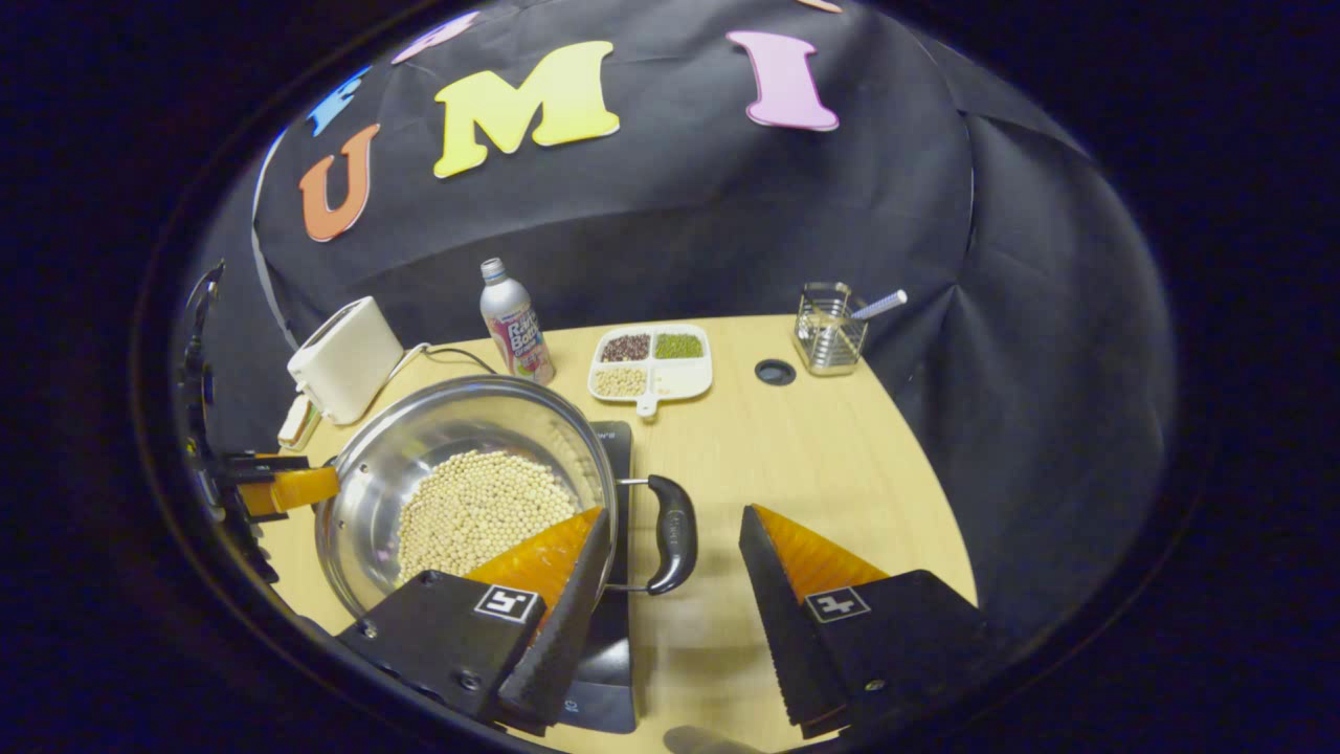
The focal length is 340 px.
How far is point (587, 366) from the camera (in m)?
0.472
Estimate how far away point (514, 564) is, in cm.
9.1
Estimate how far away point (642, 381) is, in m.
0.416
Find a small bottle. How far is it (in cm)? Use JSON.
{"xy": [505, 300], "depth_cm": 35.1}
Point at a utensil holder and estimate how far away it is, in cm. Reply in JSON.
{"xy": [825, 336], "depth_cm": 36.7}
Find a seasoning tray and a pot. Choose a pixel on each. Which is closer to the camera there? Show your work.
Seasoning tray: at (676, 375), depth ≈ 41.8 cm
Pot: at (490, 412), depth ≈ 25.4 cm
Depths: 25.4 < 41.8
Answer: pot
